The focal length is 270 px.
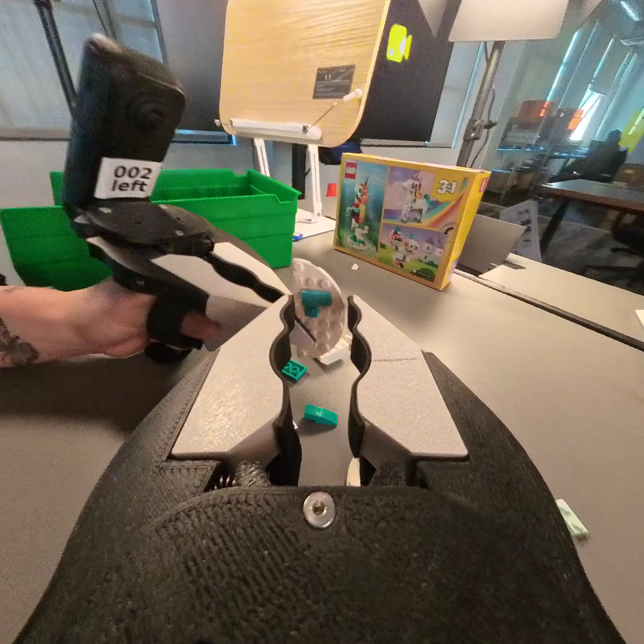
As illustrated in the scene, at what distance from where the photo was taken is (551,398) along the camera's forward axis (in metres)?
0.226

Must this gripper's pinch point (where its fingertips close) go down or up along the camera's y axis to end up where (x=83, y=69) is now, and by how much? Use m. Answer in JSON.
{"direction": "up", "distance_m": 0.108}

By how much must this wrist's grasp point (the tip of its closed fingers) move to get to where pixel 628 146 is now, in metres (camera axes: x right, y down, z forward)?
(4.266, -2.438, 3.613)

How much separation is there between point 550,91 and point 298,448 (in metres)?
6.456

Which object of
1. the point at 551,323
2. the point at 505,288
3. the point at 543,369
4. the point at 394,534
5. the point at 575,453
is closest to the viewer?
the point at 394,534

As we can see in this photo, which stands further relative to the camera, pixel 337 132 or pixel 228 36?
pixel 228 36

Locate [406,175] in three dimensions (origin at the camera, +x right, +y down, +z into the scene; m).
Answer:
(0.105, -0.183, 0.336)

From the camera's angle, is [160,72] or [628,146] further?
[628,146]

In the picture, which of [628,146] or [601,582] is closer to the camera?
[601,582]

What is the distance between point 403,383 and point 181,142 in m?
2.959

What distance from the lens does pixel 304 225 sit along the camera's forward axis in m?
0.559

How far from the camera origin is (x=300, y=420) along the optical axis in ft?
0.645

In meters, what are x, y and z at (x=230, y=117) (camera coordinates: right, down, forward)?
(-0.182, -0.408, 0.538)

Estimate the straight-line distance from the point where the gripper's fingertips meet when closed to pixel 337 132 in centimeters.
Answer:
38.0

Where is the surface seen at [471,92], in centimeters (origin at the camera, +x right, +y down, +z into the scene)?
(220.1, -338.1, 397.9)

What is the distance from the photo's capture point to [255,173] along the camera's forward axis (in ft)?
1.507

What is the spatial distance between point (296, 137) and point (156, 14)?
1.069m

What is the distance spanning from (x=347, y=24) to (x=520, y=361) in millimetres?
492

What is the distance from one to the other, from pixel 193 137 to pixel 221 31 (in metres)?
1.534

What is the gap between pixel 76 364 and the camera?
0.744 ft

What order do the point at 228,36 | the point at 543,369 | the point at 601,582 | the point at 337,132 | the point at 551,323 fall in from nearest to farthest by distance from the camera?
the point at 601,582
the point at 543,369
the point at 551,323
the point at 337,132
the point at 228,36

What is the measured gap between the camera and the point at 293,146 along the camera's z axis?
1531 mm

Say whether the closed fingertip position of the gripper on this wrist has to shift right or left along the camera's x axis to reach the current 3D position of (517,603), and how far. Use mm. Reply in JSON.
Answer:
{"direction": "right", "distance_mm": 29}

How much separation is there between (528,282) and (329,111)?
1.298 ft

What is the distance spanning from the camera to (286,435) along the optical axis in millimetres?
79

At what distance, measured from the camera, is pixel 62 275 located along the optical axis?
0.271m

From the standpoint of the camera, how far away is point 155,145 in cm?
16.7
